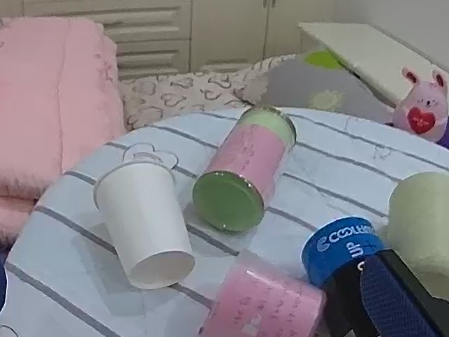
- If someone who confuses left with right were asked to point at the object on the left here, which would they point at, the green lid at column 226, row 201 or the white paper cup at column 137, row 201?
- the green lid
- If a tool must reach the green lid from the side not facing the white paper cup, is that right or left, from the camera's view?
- right
